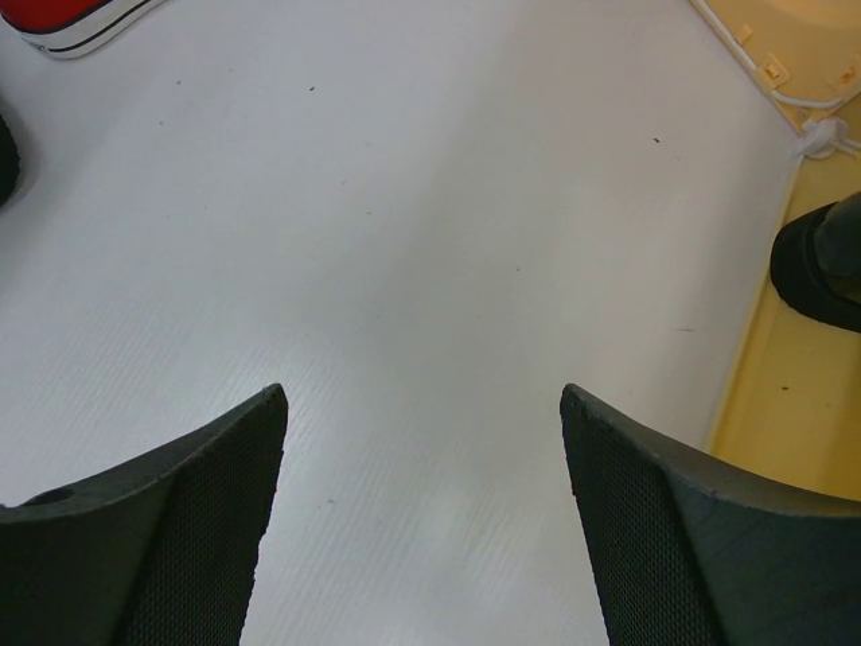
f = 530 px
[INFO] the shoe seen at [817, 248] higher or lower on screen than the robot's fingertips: higher
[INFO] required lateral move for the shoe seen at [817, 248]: right
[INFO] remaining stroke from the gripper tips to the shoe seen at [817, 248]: 16.3 cm
